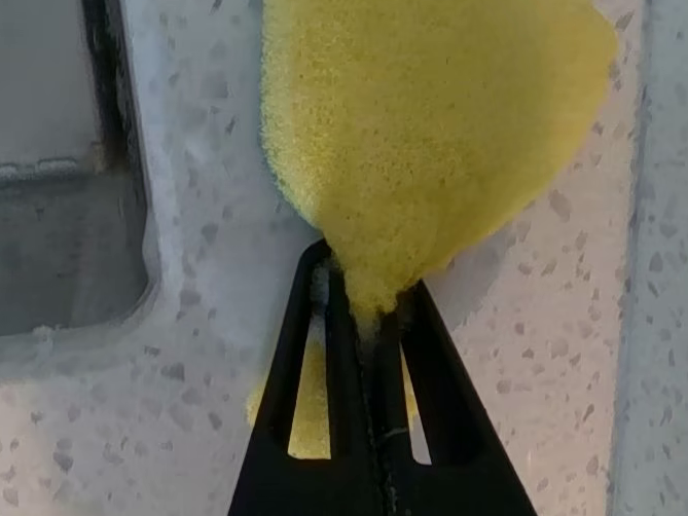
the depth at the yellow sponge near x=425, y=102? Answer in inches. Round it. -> It's about 5 in away.
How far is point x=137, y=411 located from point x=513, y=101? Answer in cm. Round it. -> roughly 10 cm
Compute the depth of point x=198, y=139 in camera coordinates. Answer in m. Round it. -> Maybe 0.12 m.
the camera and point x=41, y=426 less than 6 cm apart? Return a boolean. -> false
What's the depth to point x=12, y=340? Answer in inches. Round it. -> About 5 in.
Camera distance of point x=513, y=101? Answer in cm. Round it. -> I'd estimate 12 cm.
